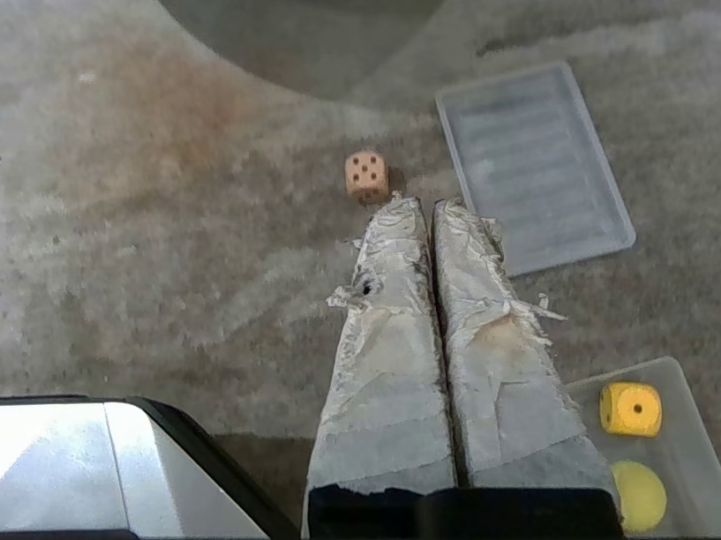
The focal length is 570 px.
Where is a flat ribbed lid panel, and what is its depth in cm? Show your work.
Location: (533, 166)
Endpoints: (462, 191), (602, 147)
Apparent size = sqrt((602 - 462)**2 + (191 - 147)**2) = 147 px
Actual size ~ 18.9 cm
Distance = focal length * actual size / apparent size = 570 * 18.9 / 147 = 73.3 cm
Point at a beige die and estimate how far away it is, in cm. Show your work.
Location: (367, 175)
Endpoints: (366, 151), (369, 202)
Apparent size = sqrt((369 - 366)**2 + (202 - 151)**2) = 51 px
Actual size ~ 6.4 cm
Distance = focal length * actual size / apparent size = 570 * 6.4 / 51 = 71.5 cm
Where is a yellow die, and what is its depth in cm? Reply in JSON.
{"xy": [630, 410], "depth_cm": 58.0}
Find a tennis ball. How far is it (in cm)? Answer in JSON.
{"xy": [642, 497], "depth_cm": 55.1}
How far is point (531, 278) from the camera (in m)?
0.686
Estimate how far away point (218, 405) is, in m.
0.676
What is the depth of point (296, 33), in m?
0.830
